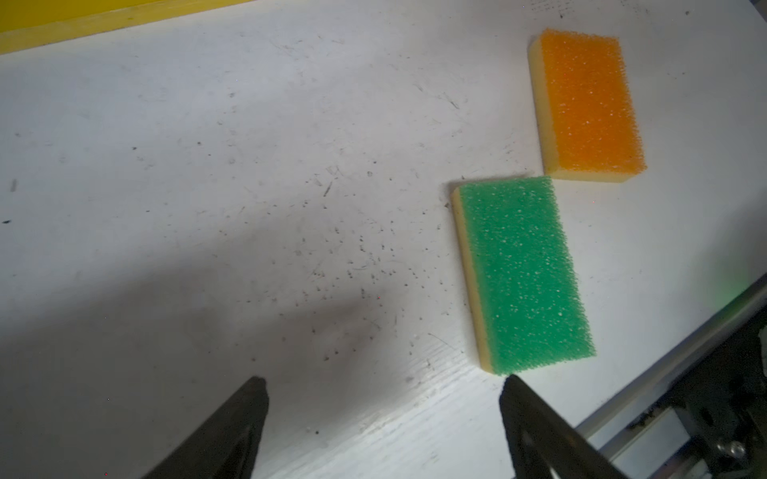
The alignment correction needed for the yellow sponge at pixel (584, 110) in the gripper's frame is 15.6 cm right and 7.4 cm up.
Seen from the wrist camera, the green-topped sponge at pixel (531, 326) is offset from the fingertips by 9.2 cm right.
The gripper's remaining advance to be level with the green-topped sponge at pixel (531, 326) is 6.2 cm.
